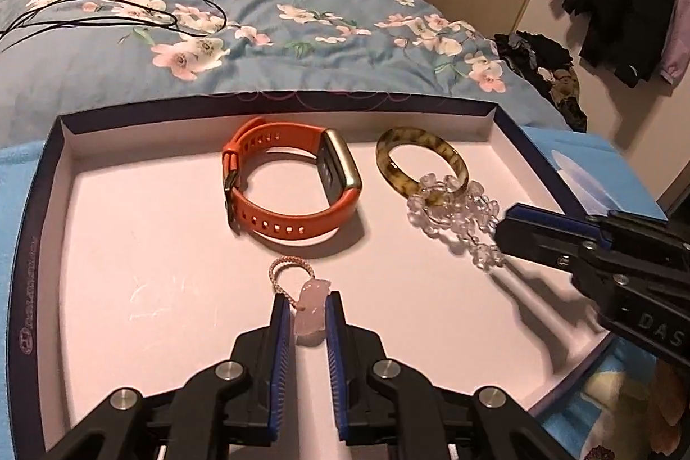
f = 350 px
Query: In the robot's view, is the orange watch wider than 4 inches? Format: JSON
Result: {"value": false}
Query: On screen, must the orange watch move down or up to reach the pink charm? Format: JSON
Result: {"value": "down"}
